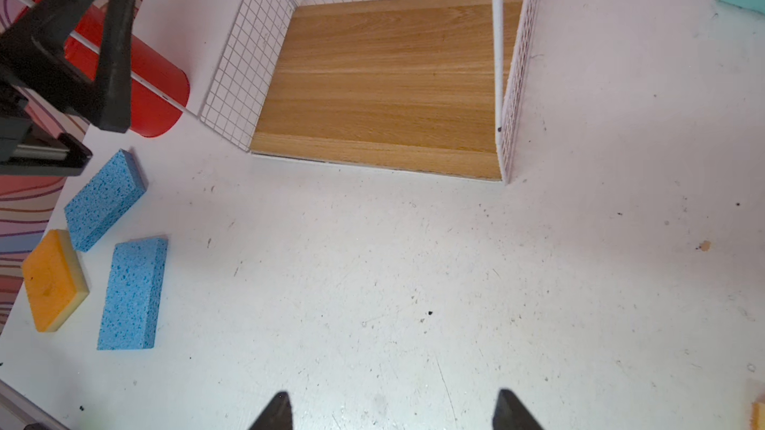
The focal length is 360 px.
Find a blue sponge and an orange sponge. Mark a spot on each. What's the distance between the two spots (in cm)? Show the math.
Blue sponge: pixel (127, 323), depth ≈ 41.5 cm
Orange sponge: pixel (52, 272), depth ≈ 47.5 cm
Offset across the image ≈ 15.0 cm
Depth offset = 47.5 - 41.5 = 6.0 cm
Straight-line distance = √(offset across the image² + depth offset²) = √(15.0² + 6.0²) = 16.2 cm
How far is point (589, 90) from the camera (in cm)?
31.9
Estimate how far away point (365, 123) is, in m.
0.38
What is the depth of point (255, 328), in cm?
37.1
